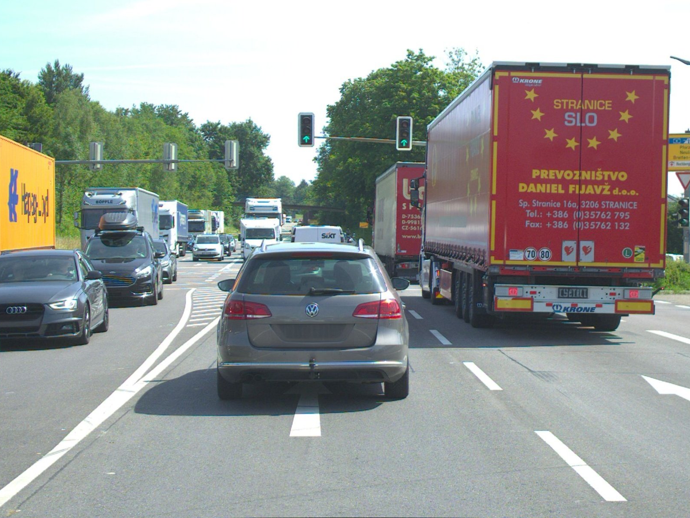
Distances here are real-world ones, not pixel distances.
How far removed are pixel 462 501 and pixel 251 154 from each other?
6137 centimetres

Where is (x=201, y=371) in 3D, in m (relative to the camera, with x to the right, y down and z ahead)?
(-1.64, 1.27, 16.85)

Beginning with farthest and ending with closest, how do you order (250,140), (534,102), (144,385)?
(250,140) → (534,102) → (144,385)

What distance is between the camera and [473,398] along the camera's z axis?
13932 mm

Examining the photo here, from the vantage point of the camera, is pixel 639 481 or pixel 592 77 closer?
pixel 639 481

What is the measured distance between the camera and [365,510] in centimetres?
836

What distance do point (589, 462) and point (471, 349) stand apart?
959 cm

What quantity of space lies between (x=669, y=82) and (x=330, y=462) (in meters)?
12.4

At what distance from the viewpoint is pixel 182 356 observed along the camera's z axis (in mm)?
18638

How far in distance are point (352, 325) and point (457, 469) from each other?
2877 millimetres

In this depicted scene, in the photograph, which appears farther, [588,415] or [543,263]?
[543,263]

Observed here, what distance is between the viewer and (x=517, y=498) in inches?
344

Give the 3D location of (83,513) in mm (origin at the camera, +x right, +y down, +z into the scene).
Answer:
(-1468, 1415, 8303)

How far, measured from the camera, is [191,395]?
14286 millimetres

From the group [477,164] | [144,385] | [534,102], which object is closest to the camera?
[144,385]

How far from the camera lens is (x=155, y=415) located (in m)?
12.7

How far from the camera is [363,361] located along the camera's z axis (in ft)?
40.5

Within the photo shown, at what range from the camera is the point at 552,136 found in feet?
68.5

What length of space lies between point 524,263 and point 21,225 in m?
18.5

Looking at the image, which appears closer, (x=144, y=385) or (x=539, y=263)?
(x=144, y=385)

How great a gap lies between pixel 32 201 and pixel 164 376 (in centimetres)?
2297

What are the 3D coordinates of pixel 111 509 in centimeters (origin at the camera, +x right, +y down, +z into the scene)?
(-132, 140, 835)

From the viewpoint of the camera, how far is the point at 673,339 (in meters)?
22.4
